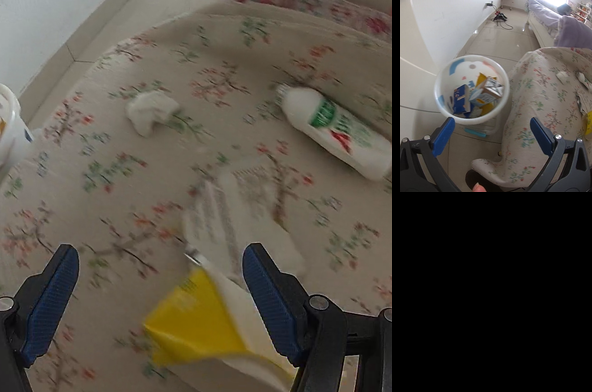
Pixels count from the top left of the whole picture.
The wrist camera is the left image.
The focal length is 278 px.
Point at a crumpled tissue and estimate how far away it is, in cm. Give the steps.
Pixel: (151, 110)
Endpoints: (131, 123), (168, 96)
Size in the image = √((168 - 131)² + (123 - 96)²) = 46 px
True size ≈ 4.0 cm
Distance from the camera = focal length × true size / size in the image = 278 × 4.0 / 46 = 24.2 cm
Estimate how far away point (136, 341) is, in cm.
16.6
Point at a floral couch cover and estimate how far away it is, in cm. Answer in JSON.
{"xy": [385, 265], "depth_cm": 15.7}
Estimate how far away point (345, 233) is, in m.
0.17
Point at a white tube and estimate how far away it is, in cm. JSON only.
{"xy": [335, 132], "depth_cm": 18.7}
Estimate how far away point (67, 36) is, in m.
0.74
